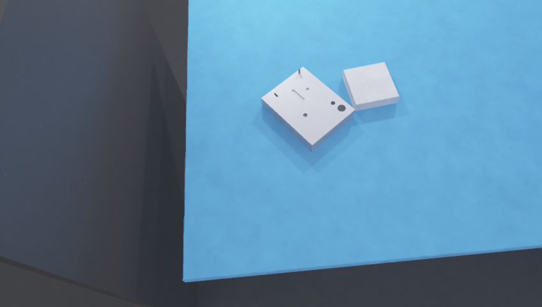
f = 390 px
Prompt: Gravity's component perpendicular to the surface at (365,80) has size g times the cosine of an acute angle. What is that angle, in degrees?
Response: Approx. 0 deg.

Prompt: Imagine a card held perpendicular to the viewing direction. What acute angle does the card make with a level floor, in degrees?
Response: Approx. 27 deg.

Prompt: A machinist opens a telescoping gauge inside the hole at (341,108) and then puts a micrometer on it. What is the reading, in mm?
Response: Approx. 23 millimeters.

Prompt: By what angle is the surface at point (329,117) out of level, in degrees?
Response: Approx. 0 deg.

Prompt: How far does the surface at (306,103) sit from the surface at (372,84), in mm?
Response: Approx. 195 millimeters.

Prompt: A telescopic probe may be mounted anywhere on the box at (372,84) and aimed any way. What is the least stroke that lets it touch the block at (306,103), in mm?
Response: Approx. 16 millimeters.

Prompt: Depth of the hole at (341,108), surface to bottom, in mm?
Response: Approx. 21 millimeters.

